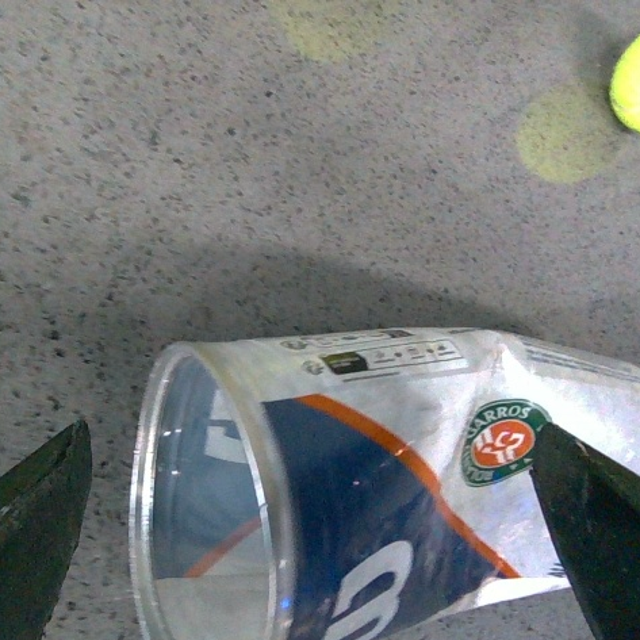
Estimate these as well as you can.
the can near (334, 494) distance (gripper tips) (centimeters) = 1.2
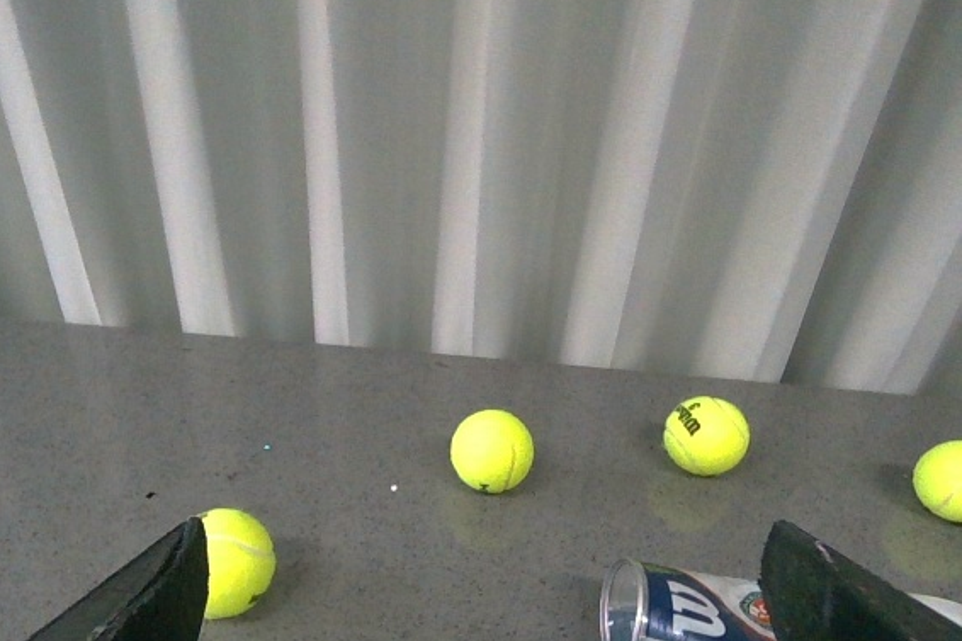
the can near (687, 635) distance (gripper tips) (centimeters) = 30.8
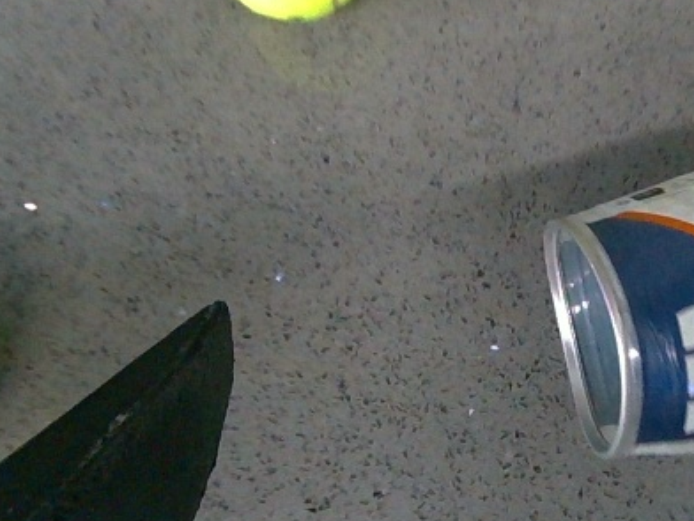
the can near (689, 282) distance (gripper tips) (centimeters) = 11.0
